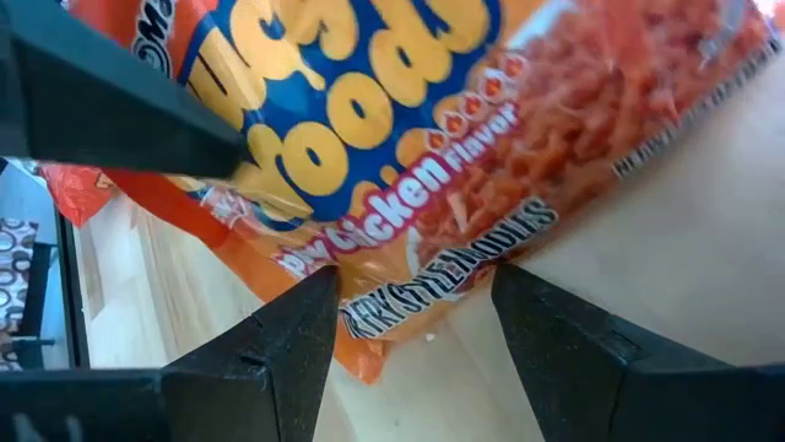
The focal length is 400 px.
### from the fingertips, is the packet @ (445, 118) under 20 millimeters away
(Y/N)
N

